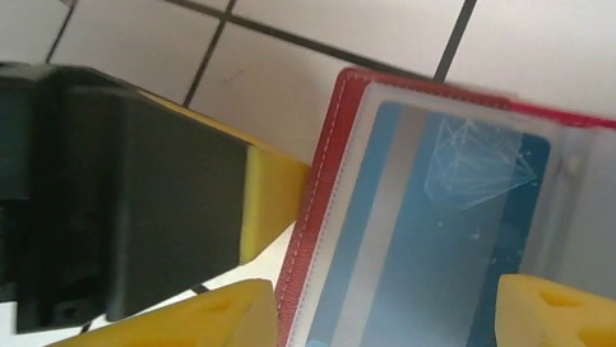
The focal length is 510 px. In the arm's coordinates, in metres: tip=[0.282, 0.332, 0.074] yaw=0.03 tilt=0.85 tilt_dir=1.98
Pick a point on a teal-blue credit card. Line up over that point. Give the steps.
Teal-blue credit card: at (439, 253)
Going straight down, the gripper lands at: (462, 293)
Offset right in the image ≈ -0.006 m
Offset up in the image ≈ 0.011 m
Image right, in the arm's axes = (cos(yaw), sin(yaw)) = (cos(0.03), sin(0.03)) = (1.000, 0.030)
Image up, in the arm's axes = (-sin(yaw), cos(yaw)) = (-0.030, 1.000)
Move = offset right * image right + offset up * image up = -0.006 * (1.000, 0.030) + 0.011 * (-0.030, 1.000) = (-0.006, 0.011) m
New position = tip + move = (0.282, 0.332) + (-0.006, 0.011) = (0.276, 0.343) m
Length of the move = sqrt((-0.006)^2 + 0.011^2) = 0.013 m
Lined up before the move (within 0.02 m)? 0.013 < 0.02, so yes
